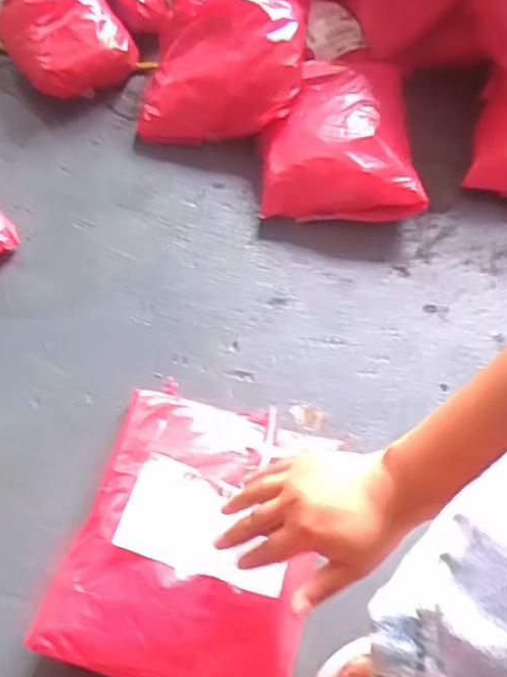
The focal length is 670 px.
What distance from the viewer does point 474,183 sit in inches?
32.35

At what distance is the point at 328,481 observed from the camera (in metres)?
0.462

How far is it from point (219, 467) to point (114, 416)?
127 millimetres

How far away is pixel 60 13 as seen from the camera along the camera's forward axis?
0.823 meters

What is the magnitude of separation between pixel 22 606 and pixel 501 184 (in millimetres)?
664

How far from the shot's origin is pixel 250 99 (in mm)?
796

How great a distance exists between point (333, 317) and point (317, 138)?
20.6 cm

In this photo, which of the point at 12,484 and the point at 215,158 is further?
the point at 215,158

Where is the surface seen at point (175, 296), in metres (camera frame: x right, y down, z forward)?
(-0.080, -0.043, 0.693)

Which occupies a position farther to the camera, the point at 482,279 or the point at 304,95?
the point at 304,95

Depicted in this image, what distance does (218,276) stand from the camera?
0.714m

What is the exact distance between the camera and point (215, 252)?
0.731m

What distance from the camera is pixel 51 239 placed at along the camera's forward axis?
28.48 inches

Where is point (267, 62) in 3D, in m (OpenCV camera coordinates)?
(0.016, -0.320, 0.799)

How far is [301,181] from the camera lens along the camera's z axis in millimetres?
746

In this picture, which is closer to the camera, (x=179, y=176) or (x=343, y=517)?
(x=343, y=517)

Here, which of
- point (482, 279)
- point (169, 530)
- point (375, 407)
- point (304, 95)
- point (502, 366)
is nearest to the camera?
point (502, 366)

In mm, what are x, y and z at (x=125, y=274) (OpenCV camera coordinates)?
(-133, -66, 704)

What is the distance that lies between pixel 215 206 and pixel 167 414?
28.3 centimetres

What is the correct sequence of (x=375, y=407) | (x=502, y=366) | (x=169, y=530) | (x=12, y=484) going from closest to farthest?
(x=502, y=366)
(x=169, y=530)
(x=12, y=484)
(x=375, y=407)

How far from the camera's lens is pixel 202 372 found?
2.123 ft

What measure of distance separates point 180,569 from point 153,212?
41.1 cm

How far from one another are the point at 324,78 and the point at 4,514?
1.979 ft
